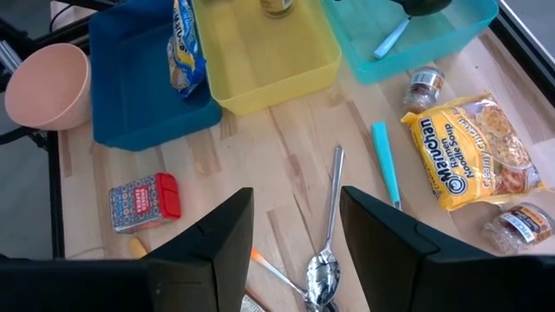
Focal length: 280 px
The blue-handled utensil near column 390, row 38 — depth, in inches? 17.0 inches, roughly.
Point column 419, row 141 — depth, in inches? 13.7 inches, roughly.
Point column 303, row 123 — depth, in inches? 16.7 inches, roughly.
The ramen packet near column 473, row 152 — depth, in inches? 13.0 inches, roughly.
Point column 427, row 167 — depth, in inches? 13.4 inches, roughly.
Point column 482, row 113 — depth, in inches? 13.4 inches, roughly.
